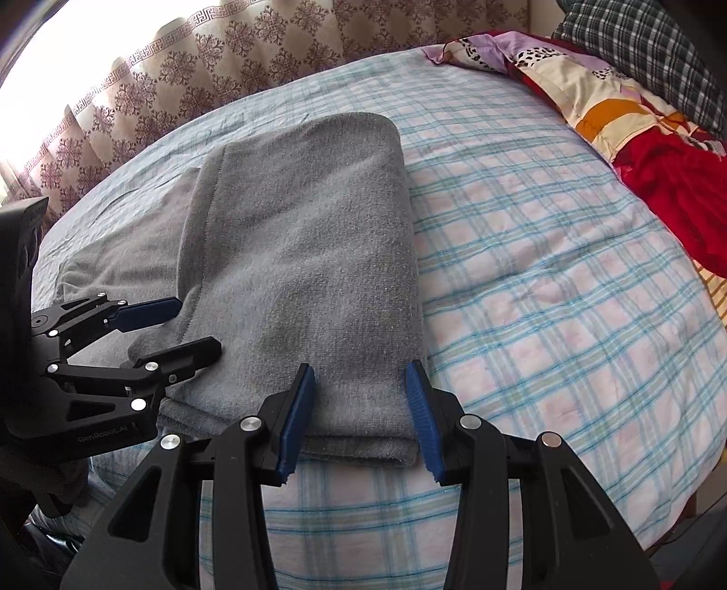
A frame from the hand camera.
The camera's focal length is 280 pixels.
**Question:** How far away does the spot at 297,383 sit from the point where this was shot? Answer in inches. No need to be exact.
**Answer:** 4 inches.

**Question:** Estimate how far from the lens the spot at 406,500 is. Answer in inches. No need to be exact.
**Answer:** 4 inches.

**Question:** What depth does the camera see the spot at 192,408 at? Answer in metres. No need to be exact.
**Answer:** 0.13 metres.

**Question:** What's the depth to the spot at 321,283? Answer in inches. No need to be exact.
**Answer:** 6 inches.

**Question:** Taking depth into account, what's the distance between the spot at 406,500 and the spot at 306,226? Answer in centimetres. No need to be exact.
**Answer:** 16 centimetres.

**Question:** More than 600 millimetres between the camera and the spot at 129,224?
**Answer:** No.

